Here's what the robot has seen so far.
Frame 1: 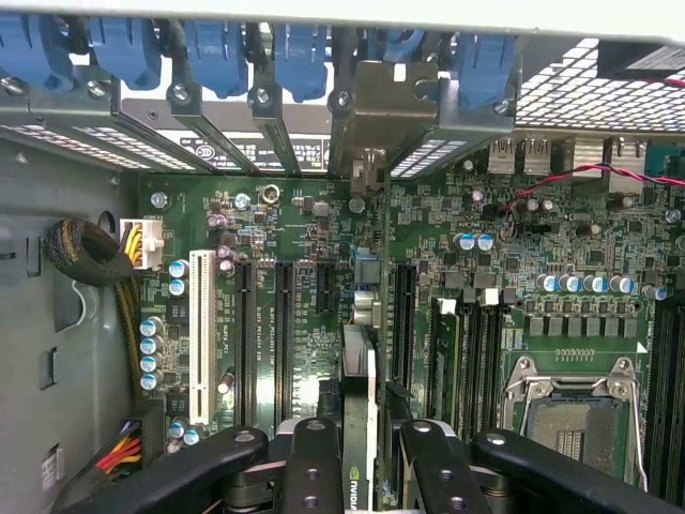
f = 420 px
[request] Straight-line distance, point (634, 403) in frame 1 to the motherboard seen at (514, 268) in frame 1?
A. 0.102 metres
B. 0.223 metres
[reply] A
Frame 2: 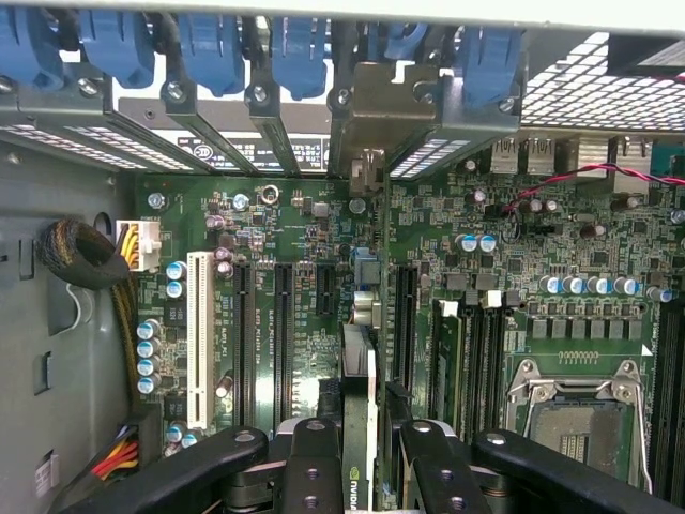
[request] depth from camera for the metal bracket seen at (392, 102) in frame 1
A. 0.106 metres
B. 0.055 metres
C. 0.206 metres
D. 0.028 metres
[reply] A
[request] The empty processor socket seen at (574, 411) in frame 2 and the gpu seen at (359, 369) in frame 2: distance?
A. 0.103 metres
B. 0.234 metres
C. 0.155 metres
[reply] C
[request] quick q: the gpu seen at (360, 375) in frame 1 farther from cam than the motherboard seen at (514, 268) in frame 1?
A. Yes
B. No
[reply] B
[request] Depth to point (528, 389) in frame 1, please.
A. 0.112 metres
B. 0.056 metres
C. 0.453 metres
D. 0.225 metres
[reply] D
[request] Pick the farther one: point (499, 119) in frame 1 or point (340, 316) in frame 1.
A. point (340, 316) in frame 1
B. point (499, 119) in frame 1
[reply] A
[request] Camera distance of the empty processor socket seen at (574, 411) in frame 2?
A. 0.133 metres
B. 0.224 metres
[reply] B
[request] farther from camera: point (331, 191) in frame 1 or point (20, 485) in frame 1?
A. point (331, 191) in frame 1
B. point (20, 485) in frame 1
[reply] A
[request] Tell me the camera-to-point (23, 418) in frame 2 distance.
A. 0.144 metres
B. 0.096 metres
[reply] A
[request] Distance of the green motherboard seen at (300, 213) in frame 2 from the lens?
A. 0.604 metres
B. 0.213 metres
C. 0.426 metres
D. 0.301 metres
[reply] B
